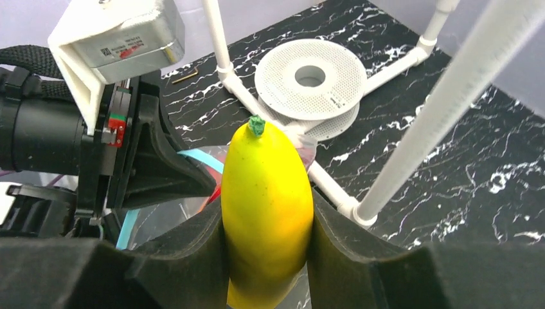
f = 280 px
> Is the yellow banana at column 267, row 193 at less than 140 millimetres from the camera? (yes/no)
Yes.
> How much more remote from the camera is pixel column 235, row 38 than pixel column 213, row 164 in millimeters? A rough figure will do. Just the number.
447
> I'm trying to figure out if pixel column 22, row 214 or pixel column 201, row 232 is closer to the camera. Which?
pixel column 201, row 232
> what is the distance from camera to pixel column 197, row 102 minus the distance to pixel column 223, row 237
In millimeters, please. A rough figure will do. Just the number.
459
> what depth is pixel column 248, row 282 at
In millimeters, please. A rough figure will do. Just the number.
113
